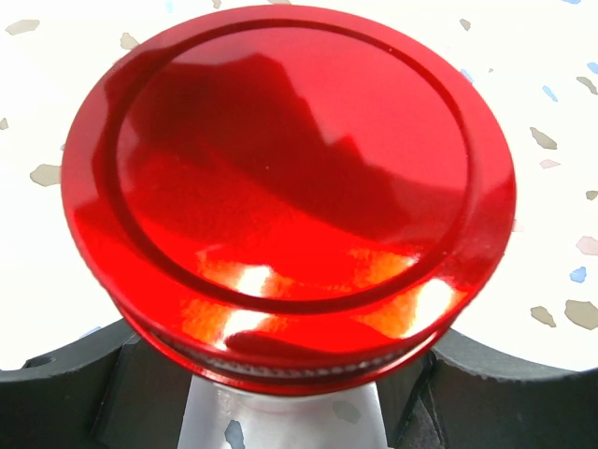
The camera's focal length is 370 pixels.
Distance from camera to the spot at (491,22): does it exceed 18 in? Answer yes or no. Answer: No.
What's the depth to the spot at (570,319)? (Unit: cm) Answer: 16.9 cm.
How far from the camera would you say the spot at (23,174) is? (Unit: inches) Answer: 7.3 in.
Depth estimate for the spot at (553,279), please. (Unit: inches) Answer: 7.0 in.
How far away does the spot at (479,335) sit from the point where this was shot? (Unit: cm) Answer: 16.2 cm.
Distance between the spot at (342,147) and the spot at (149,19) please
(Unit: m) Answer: 0.268 m.
